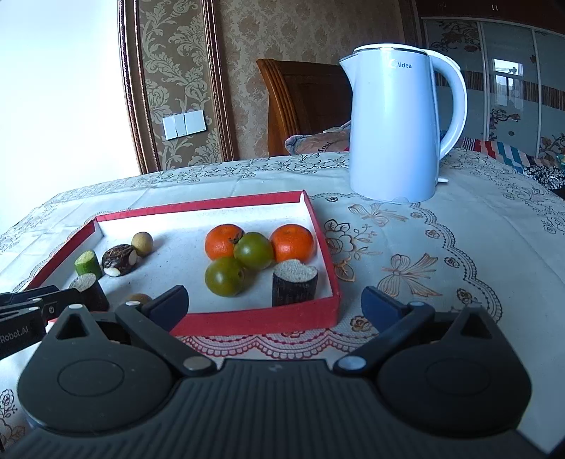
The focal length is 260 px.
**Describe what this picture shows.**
A black gripper reaches toward a cloth-covered table holding a red-rimmed white tray of round fruit and other small items, with a kettle behind it and a wooden chair in the background.

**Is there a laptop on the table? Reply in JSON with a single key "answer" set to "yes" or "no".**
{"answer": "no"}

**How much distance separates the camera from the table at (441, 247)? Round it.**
24 centimeters

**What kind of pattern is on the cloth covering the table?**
Flowers and scalloped, lace-like borders

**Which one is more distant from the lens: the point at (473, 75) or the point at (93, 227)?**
the point at (473, 75)

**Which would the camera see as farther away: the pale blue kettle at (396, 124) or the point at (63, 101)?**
the point at (63, 101)

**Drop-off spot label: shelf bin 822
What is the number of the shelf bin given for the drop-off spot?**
Bin 822

